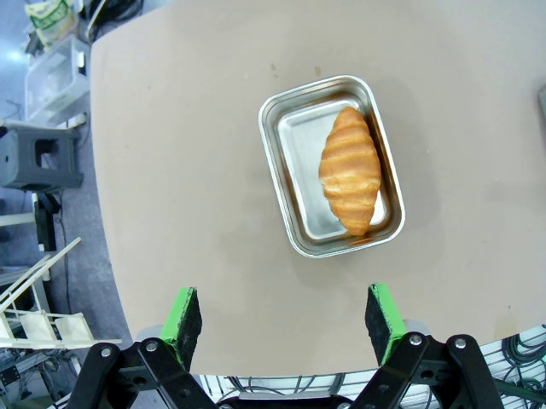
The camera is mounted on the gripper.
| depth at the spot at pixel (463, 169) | 334 mm |
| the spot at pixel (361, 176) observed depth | 318 mm |
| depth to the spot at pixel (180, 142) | 416 mm |
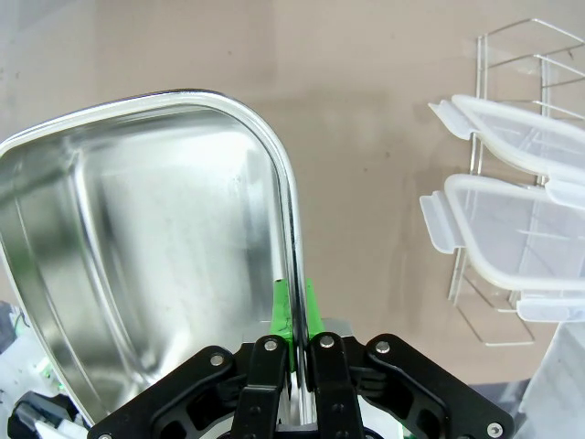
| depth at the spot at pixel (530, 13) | 251 mm |
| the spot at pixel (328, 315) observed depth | 382 mm |
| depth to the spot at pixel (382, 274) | 360 mm |
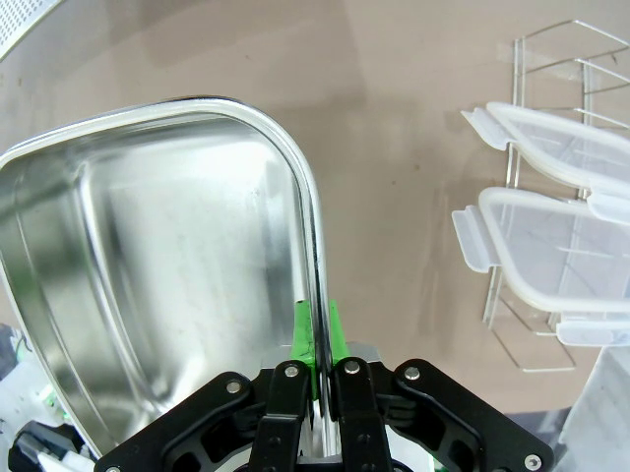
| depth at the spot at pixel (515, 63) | 281 mm |
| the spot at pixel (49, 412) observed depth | 602 mm |
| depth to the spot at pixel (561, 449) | 1288 mm |
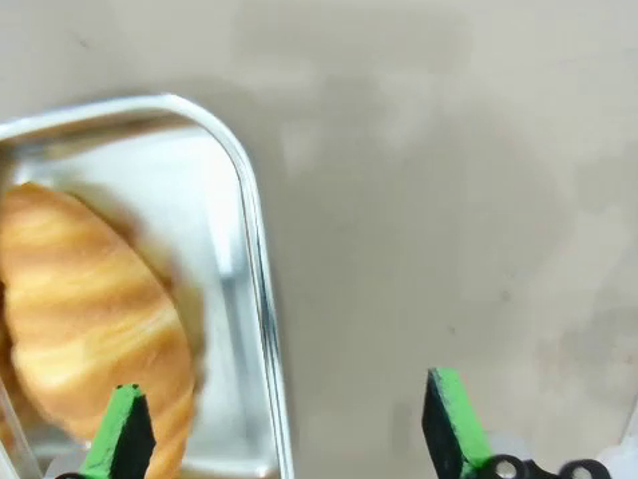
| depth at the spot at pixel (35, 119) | 170 mm |
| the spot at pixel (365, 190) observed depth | 180 mm |
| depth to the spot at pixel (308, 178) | 179 mm |
